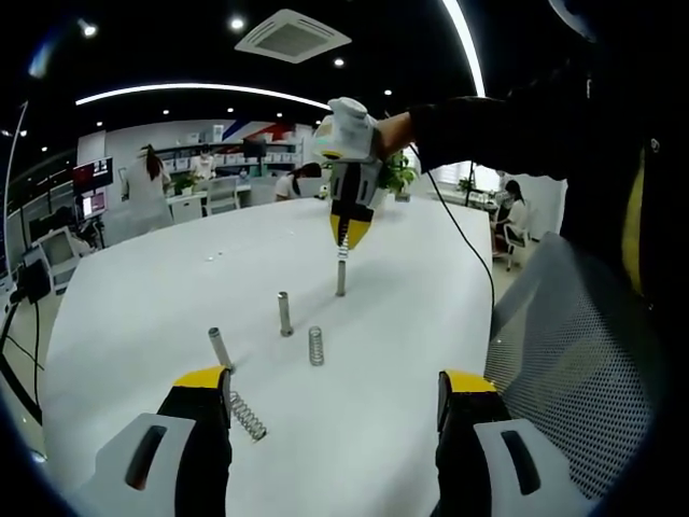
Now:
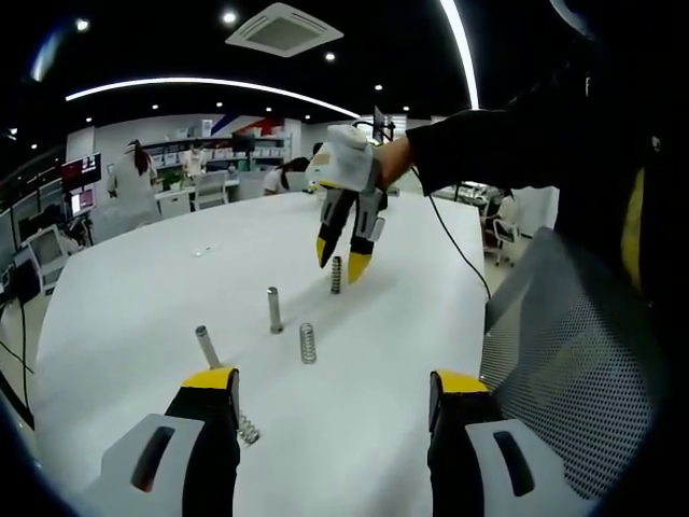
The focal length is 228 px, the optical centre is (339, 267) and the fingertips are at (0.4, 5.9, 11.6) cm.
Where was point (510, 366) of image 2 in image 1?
[514, 371]
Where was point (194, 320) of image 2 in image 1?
[205, 323]
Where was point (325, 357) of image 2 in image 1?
[333, 360]
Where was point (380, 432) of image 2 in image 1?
[387, 432]
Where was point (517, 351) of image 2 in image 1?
[521, 356]
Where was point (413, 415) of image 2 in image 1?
[420, 415]
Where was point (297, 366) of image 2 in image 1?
[306, 368]
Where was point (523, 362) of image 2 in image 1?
[527, 366]
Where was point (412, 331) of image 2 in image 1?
[418, 333]
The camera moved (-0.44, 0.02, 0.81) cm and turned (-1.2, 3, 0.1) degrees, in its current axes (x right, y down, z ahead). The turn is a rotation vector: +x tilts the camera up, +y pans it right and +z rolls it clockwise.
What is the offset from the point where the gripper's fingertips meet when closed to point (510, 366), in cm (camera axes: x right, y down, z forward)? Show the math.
Match in image 1: (514, 371)
Lens distortion: too large to triangulate
Depth by eye ~ 19.0 cm
Right of the camera ~ 19.9 cm
Down from the camera ~ 11.5 cm
From the fingertips = (right, down, depth) - fingertips = (19.9, 11.5, 19.0) - (0.4, 5.9, 11.6) = (19.5, 5.6, 7.4) cm
Between the fingers? no
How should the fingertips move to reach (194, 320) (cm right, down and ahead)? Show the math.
Match in image 1: (205, 323)
Lens distortion: too large to triangulate
Depth by eye ~ 26.5 cm
Right of the camera ~ -20.1 cm
Down from the camera ~ 7.3 cm
From the fingertips = (right, down, depth) - fingertips = (-20.1, 7.3, 26.5) - (0.4, 5.9, 11.6) = (-20.5, 1.4, 14.9) cm
Between the fingers? no
